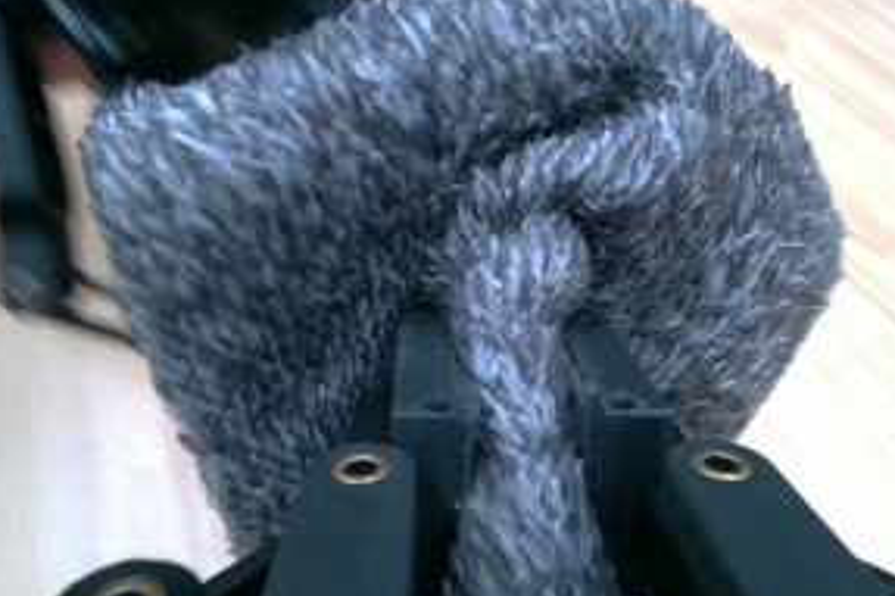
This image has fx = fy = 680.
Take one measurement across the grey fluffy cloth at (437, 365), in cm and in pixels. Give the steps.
Actual size ≈ 9.6 cm
Endpoints: (197, 455), (836, 216)
Apparent size = √((836 - 197)² + (455 - 216)²) = 682 px
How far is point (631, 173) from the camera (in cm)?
8.4
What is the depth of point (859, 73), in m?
0.343
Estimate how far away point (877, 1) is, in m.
0.389
